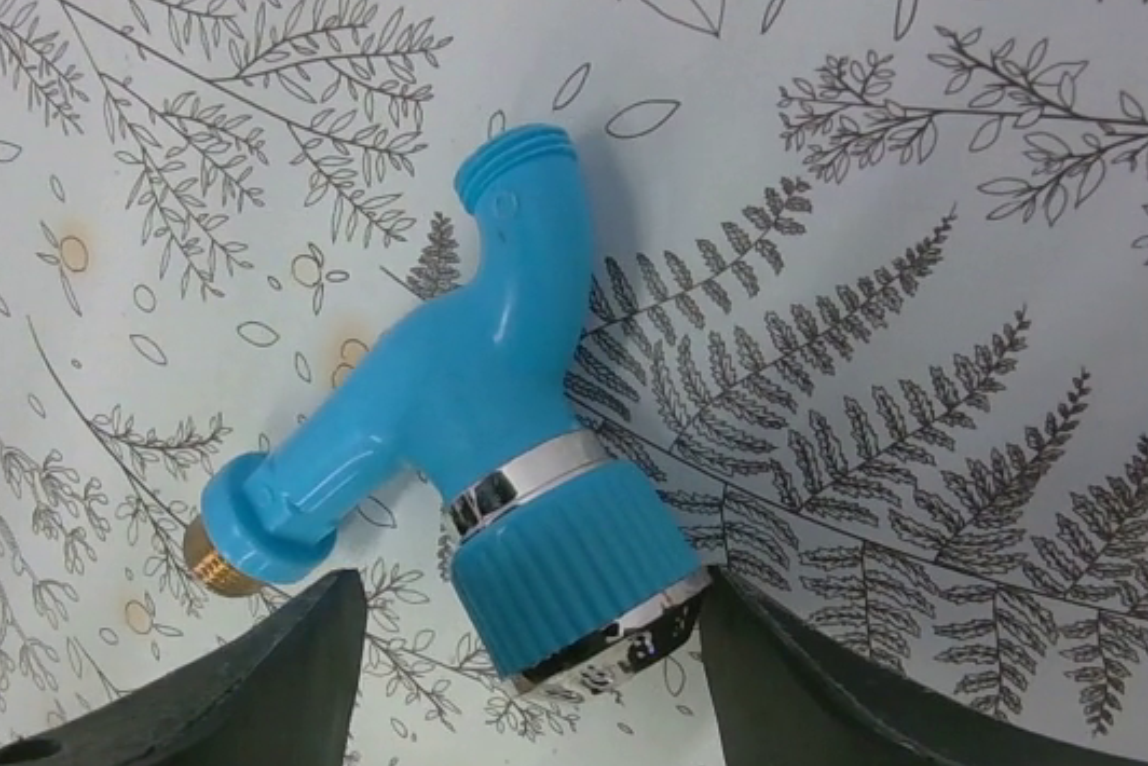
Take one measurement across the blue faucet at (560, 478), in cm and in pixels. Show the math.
True span: about 6.6 cm
Endpoints: (382, 337), (702, 590)
Span in the image = sqrt((702 - 382)^2 + (590 - 337)^2) = 408 px
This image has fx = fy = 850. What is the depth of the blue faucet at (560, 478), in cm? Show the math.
Distance from the camera = focal length * true span / span in the image = 850 * 6.6 / 408 = 13.8 cm
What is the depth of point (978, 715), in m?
0.086
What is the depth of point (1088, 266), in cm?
12.0
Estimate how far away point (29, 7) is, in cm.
18.0
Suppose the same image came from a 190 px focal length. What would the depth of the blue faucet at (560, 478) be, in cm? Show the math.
Distance from the camera = focal length * true span / span in the image = 190 * 6.6 / 408 = 3.1 cm
